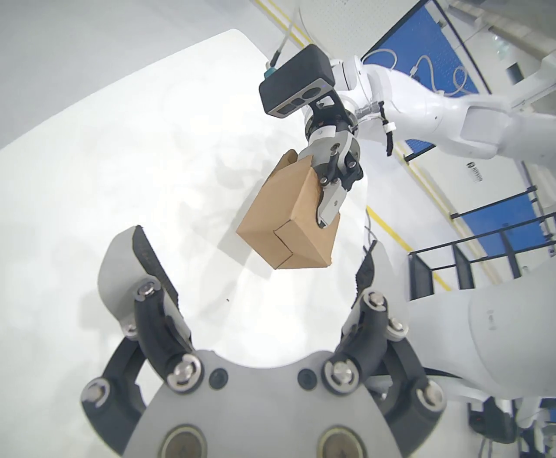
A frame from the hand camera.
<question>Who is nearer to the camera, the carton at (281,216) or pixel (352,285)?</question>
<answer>The carton at (281,216), by the look of it.</answer>
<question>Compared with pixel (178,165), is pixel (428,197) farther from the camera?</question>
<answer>yep</answer>
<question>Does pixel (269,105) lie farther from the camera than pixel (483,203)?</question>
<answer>nope</answer>
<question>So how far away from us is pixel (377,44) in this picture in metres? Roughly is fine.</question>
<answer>2.1 m, roughly.</answer>
